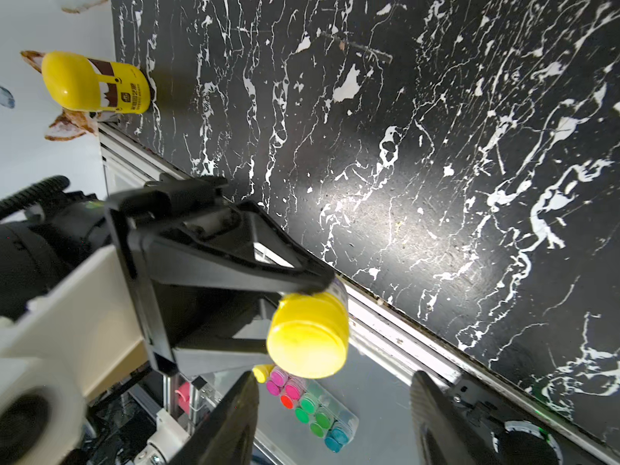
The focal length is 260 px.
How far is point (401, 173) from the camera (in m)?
0.306
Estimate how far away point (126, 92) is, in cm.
42.3
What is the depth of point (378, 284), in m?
0.366
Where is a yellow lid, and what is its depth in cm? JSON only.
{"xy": [308, 333], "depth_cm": 10.1}
